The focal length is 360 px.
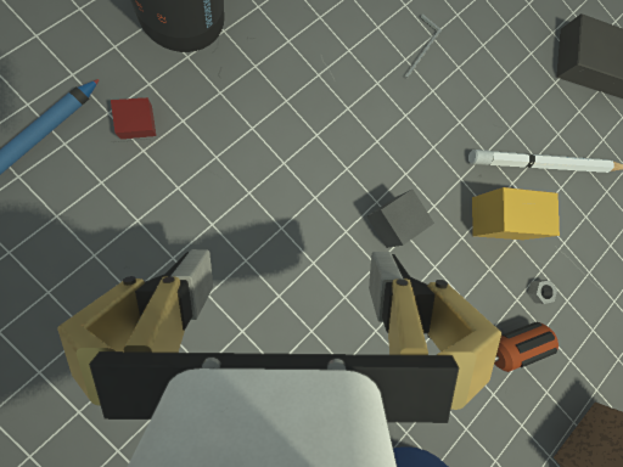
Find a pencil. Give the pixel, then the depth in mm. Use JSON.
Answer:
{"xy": [542, 161], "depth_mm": 272}

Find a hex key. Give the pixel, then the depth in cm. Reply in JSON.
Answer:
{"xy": [427, 46], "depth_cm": 27.1}

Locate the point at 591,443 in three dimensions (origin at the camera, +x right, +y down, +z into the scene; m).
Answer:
(0.194, 0.145, 0.247)

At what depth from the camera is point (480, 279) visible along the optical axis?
0.262 meters

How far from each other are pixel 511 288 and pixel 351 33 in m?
0.224

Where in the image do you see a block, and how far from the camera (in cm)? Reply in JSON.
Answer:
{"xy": [133, 118], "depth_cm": 21.5}

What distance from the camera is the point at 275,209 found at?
237 mm

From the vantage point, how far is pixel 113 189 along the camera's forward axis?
0.219 meters

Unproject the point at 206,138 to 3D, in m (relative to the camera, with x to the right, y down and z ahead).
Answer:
(-0.069, -0.062, 0.233)

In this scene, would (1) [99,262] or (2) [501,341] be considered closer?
(1) [99,262]

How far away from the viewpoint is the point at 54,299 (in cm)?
20.6

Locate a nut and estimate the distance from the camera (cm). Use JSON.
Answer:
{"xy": [548, 291], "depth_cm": 26.7}

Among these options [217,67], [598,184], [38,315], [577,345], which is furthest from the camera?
[598,184]

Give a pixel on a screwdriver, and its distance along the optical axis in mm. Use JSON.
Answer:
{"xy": [526, 347], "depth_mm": 236}

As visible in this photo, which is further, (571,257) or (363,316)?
(571,257)

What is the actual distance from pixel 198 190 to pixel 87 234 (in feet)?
0.229

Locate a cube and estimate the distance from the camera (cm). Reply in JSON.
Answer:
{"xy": [400, 219], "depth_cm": 22.6}

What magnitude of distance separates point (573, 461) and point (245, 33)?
372 millimetres

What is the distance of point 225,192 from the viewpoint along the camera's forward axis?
9.13 inches

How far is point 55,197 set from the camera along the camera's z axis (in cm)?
21.2

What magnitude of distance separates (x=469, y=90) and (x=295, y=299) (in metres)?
0.209

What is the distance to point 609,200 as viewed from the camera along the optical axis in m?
0.293

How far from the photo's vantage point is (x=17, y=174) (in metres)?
0.209
